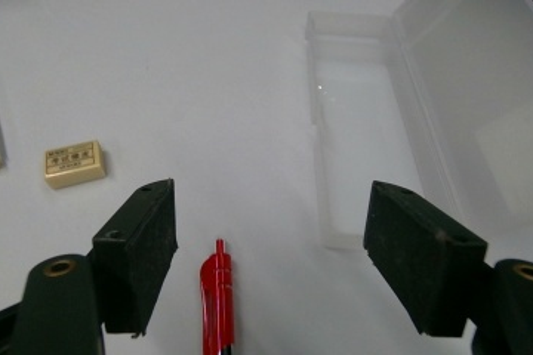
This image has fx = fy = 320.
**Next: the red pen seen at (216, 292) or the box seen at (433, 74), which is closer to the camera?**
The red pen.

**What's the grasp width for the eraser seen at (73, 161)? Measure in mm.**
23 mm.

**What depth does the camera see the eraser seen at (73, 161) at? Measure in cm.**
19.3 cm.

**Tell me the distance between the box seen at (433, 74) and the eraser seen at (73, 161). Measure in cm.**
26.2 cm.

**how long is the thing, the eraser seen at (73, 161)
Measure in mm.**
34 mm.

